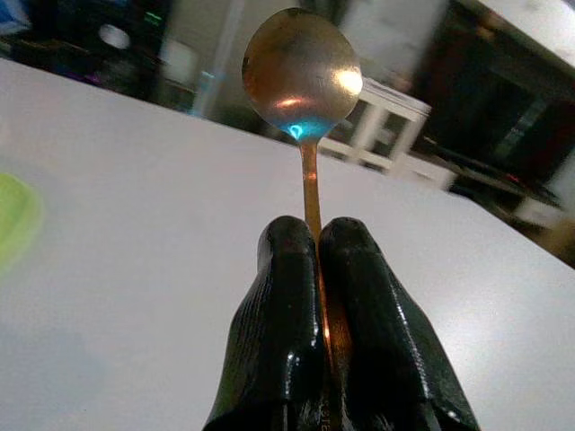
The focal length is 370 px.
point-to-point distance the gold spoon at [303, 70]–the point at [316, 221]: 5.5 centimetres.
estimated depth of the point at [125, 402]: 18.3 centimetres.
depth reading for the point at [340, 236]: 8.7 centimetres.
